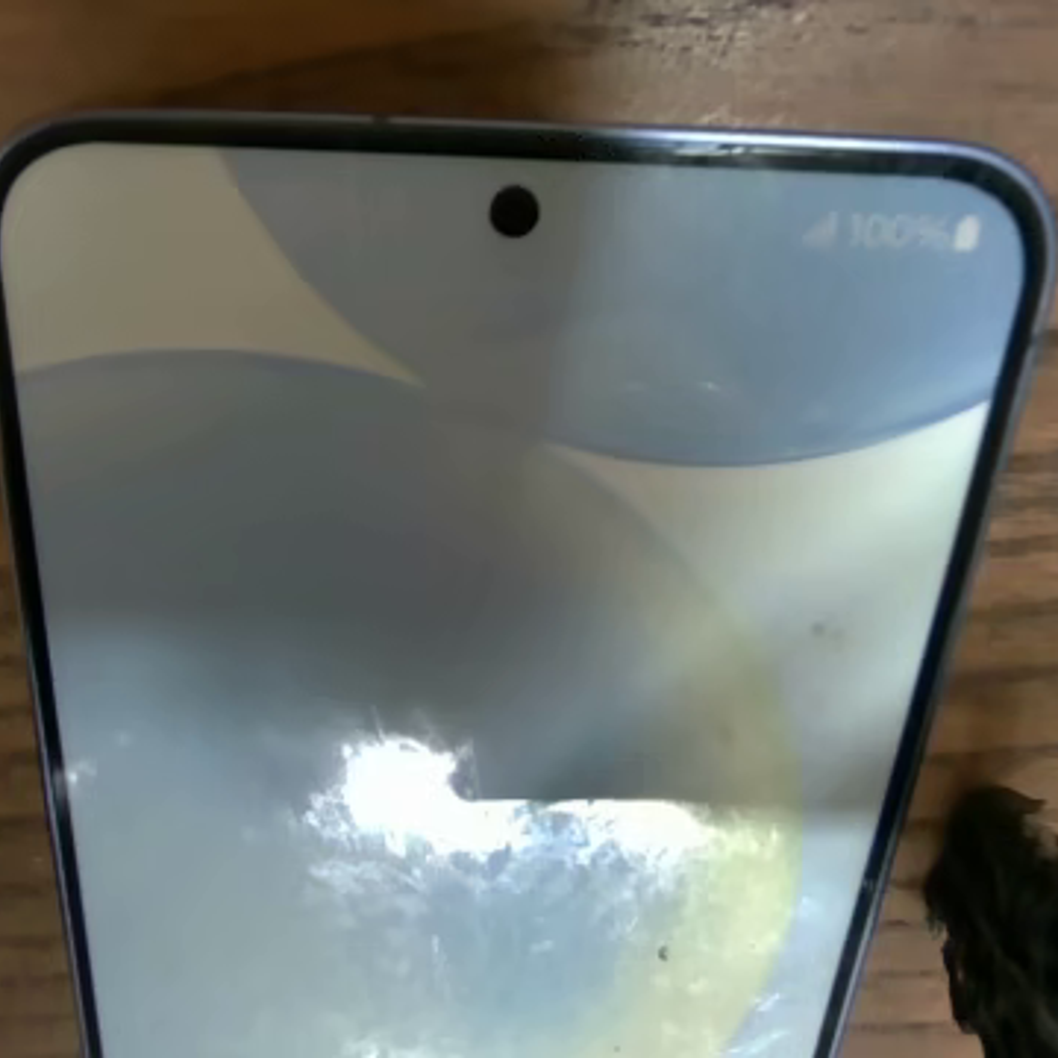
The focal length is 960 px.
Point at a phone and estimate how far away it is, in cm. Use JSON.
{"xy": [506, 409], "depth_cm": 7.0}
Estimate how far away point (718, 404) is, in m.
0.069
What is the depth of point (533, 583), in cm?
7.5
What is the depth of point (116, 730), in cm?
8.1
